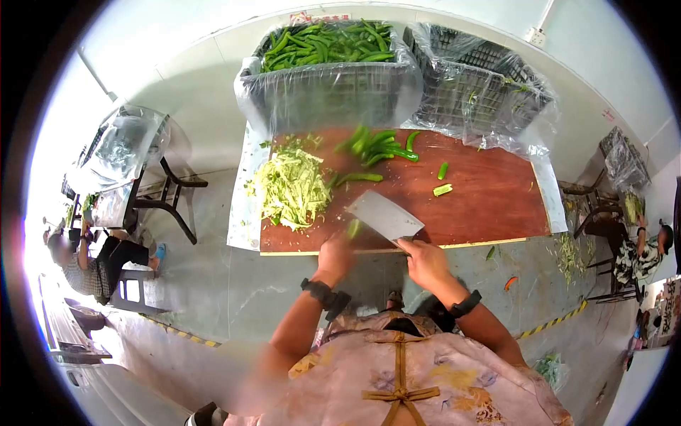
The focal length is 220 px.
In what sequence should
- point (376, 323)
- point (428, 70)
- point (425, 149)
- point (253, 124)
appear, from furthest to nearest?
point (425, 149) > point (253, 124) > point (428, 70) > point (376, 323)

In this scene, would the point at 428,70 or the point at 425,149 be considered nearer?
the point at 428,70

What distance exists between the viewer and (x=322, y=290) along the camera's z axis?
1.345ft

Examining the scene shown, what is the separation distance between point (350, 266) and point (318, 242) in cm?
66.7

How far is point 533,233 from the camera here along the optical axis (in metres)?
0.60

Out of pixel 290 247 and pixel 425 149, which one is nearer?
pixel 290 247

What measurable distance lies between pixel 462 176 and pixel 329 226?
44.9cm

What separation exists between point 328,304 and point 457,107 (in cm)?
68.7

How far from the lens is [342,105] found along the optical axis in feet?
1.80

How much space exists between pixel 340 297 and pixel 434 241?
29.4 cm

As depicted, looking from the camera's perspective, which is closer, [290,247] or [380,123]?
[290,247]

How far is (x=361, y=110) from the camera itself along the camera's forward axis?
22.99 inches

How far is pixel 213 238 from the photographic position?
49.52 inches

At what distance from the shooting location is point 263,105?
19.17 inches

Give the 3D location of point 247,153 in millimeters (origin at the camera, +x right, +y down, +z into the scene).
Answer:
(-377, -241, 634)

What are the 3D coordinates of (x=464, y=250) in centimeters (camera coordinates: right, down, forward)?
(68.2, 16.6, 130.6)

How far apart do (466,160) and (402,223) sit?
1.247 ft

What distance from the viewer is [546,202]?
1.998ft

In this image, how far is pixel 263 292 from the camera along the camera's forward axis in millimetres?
1137

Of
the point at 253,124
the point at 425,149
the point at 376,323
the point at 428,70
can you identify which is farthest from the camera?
the point at 425,149

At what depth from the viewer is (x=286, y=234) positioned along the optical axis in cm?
56.0

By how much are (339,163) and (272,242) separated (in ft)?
0.96

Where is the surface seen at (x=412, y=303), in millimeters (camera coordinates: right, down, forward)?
(296, 439, 1151)
